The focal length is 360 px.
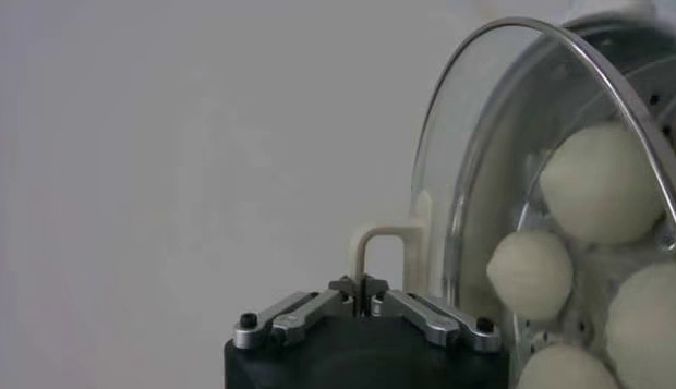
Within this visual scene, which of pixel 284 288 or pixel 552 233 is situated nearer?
pixel 552 233

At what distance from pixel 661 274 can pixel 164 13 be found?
0.65 m

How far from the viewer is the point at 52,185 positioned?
0.54 meters

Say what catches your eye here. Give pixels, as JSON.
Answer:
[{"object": "glass cover", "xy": [473, 156]}]

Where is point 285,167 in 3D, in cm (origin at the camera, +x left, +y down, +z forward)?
(8.1, -4.2, 55.3)

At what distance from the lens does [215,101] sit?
1.808 feet

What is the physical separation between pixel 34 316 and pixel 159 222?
23.3 cm

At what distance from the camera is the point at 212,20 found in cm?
55.1

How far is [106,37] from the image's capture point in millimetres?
546

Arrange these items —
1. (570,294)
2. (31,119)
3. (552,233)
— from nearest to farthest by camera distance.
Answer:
(570,294) → (552,233) → (31,119)

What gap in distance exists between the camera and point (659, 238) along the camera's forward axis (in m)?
0.21

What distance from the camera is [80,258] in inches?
21.49

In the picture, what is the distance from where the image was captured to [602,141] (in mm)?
217

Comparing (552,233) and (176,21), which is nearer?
(552,233)

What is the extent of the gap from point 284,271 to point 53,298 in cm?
35.0

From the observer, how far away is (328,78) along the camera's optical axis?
55.5 cm

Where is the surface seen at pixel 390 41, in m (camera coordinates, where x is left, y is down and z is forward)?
(-0.082, -0.238, 0.557)

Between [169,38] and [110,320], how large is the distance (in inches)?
17.35
